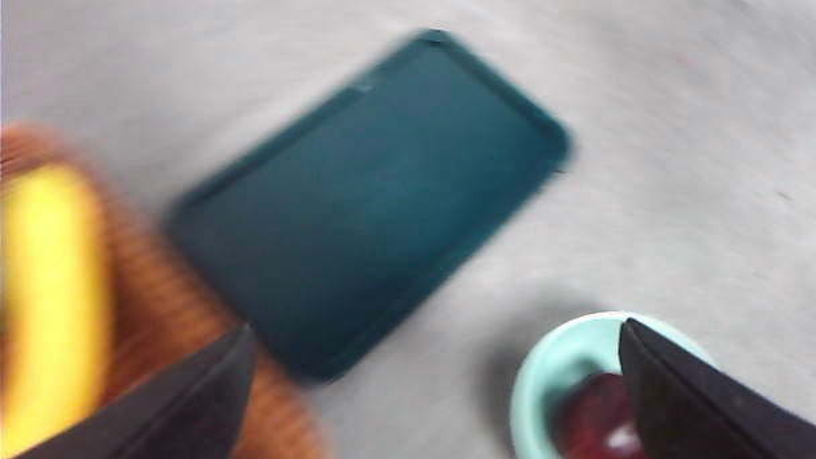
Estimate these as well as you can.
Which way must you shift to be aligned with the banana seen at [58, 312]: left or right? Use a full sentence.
Aligning the TCP with the banana seen at [58, 312] requires a shift to the left.

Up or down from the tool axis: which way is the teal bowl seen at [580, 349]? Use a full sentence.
In the gripper's own frame, pointing straight at the teal bowl seen at [580, 349] requires the gripper to move down.

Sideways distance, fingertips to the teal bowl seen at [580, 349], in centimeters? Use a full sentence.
Seen from the wrist camera, the teal bowl seen at [580, 349] is offset from the fingertips by 8.8 cm right.

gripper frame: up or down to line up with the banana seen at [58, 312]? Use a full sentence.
To aim directly at the banana seen at [58, 312], the end effector must shift, in its own frame, down.

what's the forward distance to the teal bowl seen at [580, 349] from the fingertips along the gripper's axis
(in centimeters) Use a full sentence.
The fingertips would come level with the teal bowl seen at [580, 349] after a forward move of 22.2 cm.

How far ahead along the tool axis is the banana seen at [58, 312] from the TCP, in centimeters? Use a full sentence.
In the pointing direction, the distance still to close between the jaws and the banana seen at [58, 312] is 17.0 cm.

